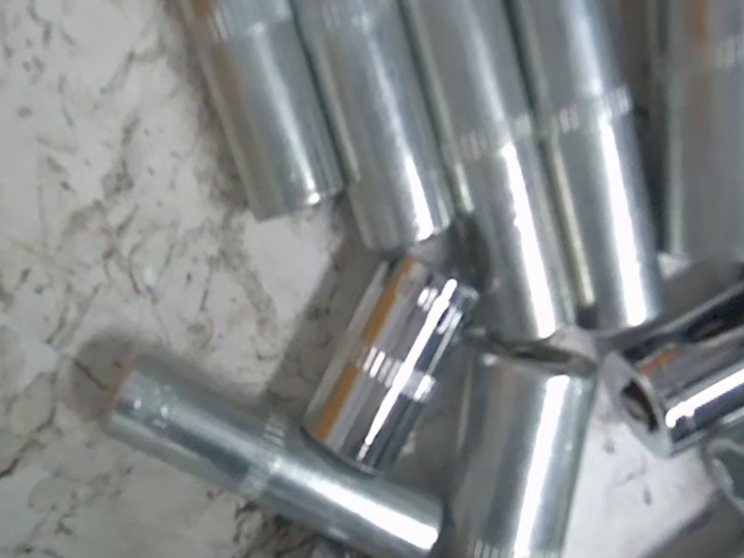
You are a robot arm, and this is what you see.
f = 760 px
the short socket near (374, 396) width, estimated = 1.2 cm
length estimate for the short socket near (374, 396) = 2.4 cm
